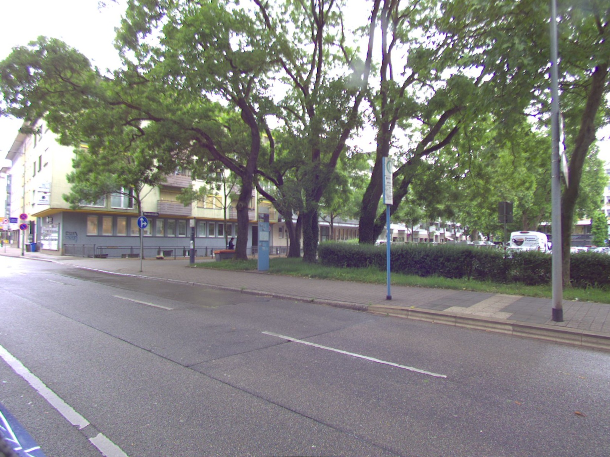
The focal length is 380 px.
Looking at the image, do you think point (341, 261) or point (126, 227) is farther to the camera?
point (126, 227)

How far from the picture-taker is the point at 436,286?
11146 mm

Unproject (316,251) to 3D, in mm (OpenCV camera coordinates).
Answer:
(610, 1238, 20626)

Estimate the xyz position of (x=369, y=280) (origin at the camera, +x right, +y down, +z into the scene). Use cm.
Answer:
(217, 169, 1284)

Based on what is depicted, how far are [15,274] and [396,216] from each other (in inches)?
783

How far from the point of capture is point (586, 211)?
51.0m

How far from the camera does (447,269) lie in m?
13.8

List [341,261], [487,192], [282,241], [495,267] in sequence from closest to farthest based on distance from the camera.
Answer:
[495,267], [341,261], [487,192], [282,241]

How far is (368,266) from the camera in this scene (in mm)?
16195

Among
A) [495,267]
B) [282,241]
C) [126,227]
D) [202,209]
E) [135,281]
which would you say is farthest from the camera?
[282,241]

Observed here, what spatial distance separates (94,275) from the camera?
17.4 meters

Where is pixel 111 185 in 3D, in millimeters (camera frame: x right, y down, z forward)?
(-12799, -2794, 25092)

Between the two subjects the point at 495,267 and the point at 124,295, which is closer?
the point at 124,295

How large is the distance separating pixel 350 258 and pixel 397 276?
3.26 meters

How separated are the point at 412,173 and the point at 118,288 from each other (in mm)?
16144

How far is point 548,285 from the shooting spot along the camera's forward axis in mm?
10954

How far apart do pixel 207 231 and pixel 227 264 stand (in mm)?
25889

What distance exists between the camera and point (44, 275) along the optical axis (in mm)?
16743

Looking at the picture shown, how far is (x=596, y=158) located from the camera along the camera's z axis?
47238 mm

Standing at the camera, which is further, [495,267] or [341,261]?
[341,261]

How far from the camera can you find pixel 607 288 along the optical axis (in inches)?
433

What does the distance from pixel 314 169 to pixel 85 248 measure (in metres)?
25.1

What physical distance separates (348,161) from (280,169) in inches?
172
